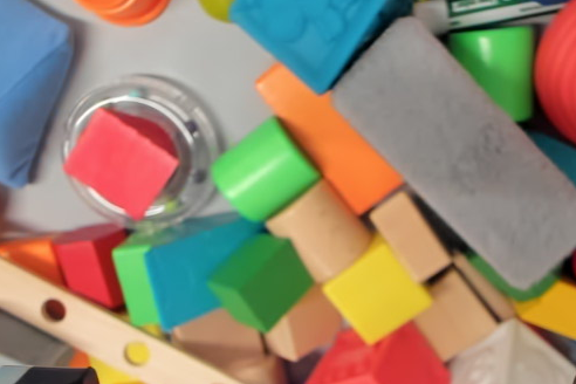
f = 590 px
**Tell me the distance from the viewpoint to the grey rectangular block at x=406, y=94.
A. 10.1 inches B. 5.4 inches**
A

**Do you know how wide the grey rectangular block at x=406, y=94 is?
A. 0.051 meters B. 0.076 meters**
A

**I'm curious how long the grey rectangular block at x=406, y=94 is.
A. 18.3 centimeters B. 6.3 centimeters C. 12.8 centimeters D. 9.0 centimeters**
C

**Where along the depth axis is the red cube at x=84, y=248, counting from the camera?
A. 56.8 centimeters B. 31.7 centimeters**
B

